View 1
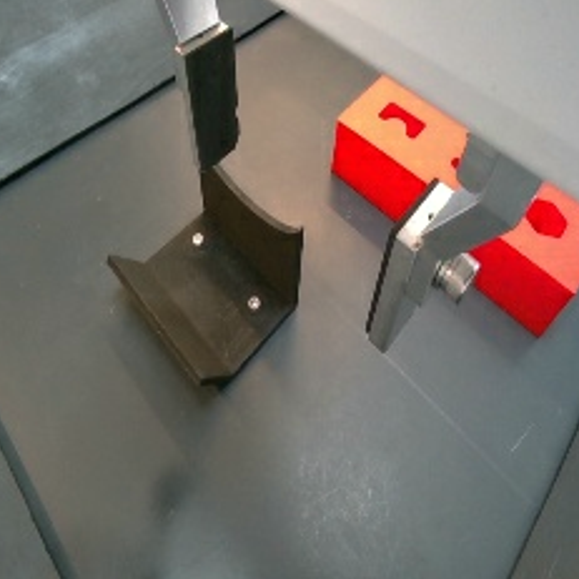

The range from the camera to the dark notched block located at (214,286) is 34.2 centimeters.
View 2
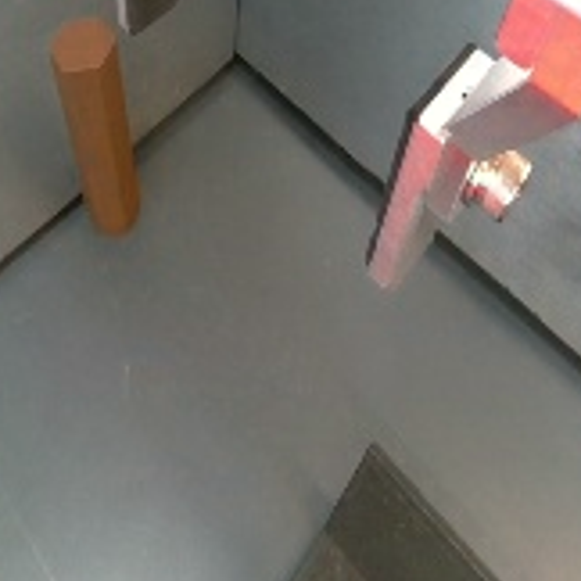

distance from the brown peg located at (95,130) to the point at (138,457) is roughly 12.7 centimeters
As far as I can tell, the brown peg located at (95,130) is 27.7 centimeters from the camera.
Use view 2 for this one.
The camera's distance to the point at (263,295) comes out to 33.0 centimeters.
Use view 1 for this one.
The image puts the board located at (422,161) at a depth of 36.1 centimeters.
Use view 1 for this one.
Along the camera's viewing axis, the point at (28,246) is 36.1 centimeters out.
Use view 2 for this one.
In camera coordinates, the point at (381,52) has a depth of 35.4 centimeters.
